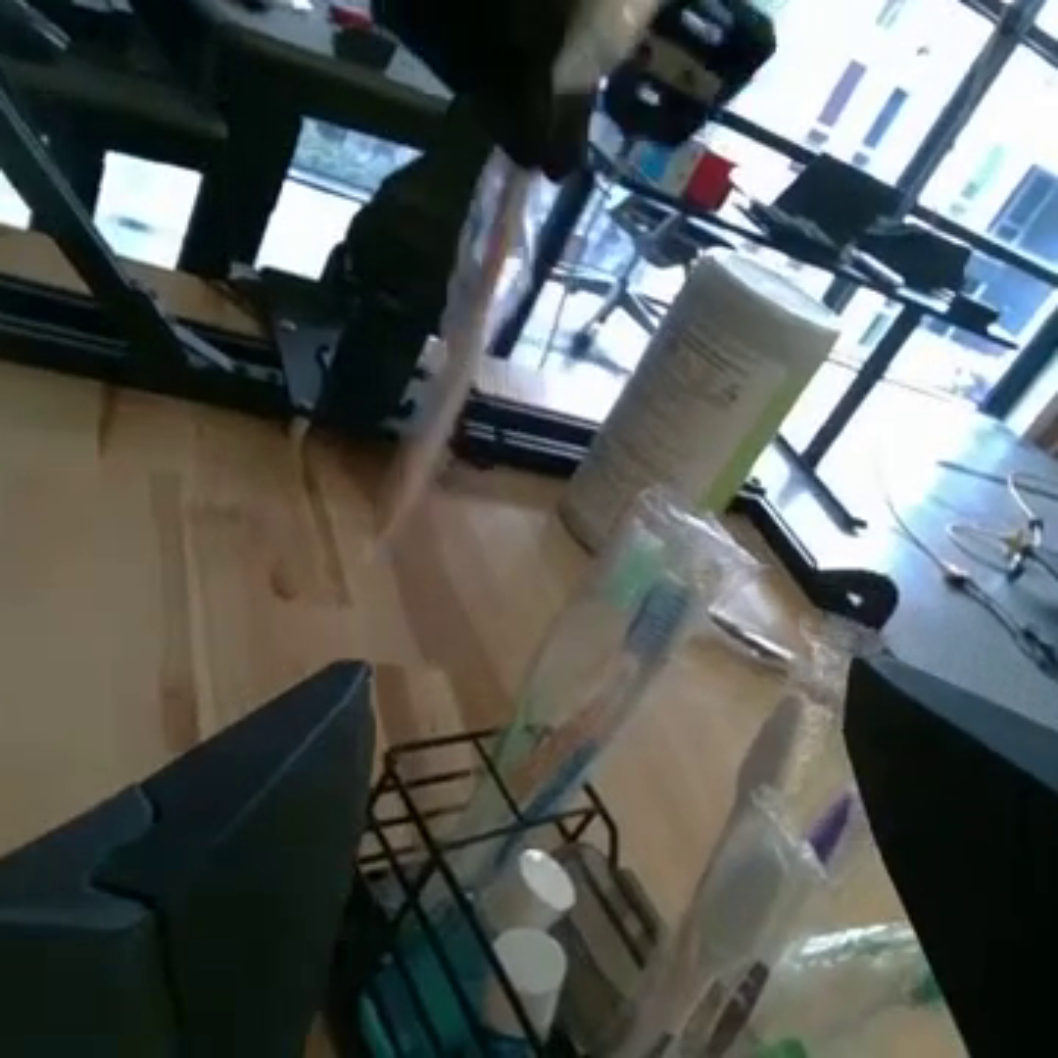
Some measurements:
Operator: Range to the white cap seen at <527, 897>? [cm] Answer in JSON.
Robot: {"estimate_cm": 29.0}
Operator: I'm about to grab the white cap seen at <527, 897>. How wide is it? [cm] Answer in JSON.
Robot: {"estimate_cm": 2.8}
